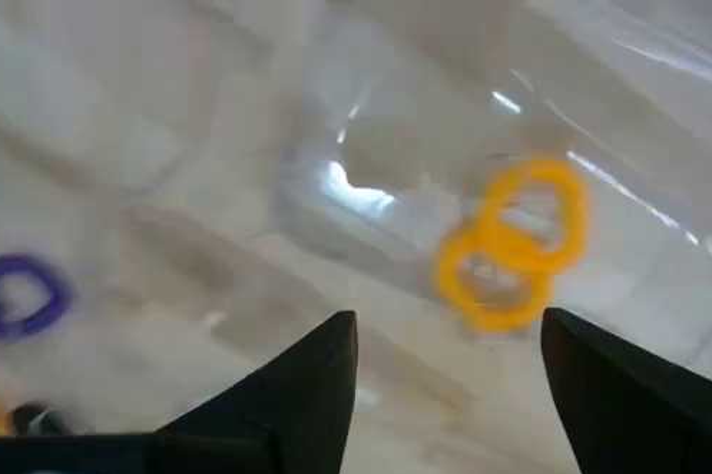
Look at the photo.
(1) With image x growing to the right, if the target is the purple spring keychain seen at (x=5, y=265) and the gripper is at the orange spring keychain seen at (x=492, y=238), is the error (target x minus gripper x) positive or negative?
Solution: Negative.
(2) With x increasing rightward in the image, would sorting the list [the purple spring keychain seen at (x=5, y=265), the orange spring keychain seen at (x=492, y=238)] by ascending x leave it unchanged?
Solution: Yes.
